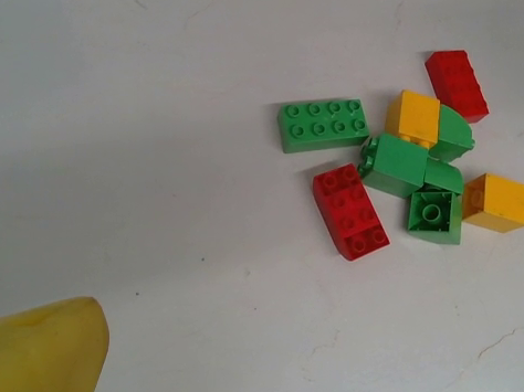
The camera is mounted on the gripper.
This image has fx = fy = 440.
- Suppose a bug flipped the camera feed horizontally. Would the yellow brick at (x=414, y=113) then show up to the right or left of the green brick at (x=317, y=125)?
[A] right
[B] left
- [B] left
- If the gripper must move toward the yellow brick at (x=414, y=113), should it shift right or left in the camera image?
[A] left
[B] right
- [B] right
